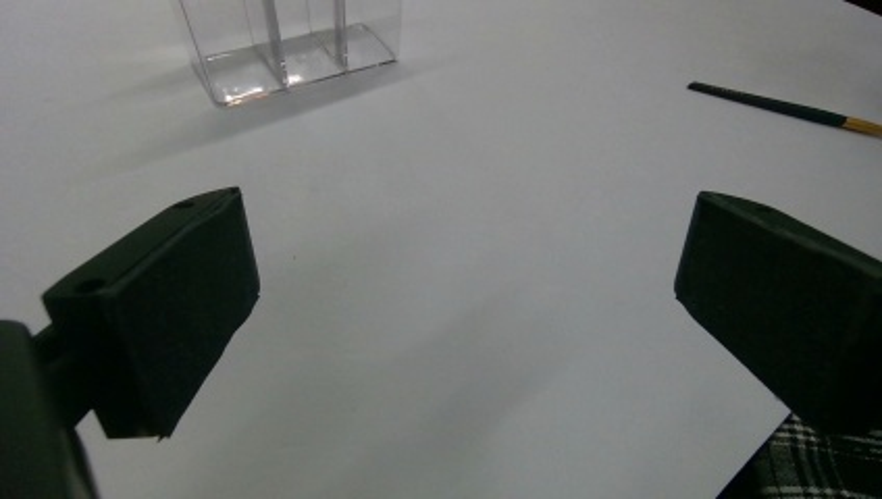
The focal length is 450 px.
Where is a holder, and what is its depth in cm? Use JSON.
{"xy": [271, 46], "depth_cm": 25.7}
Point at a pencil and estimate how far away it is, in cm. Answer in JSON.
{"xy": [799, 111], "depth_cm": 32.8}
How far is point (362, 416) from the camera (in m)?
0.167
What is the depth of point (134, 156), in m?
0.236
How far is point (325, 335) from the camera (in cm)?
18.5
